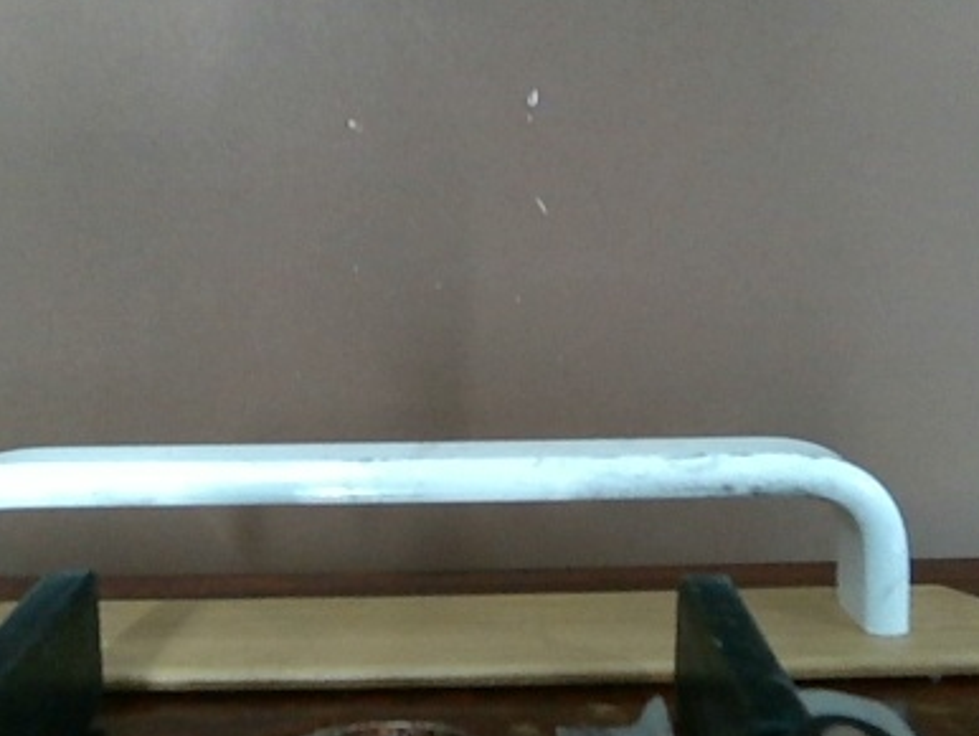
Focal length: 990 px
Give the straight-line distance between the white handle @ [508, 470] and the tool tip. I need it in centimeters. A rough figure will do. About 3 cm.
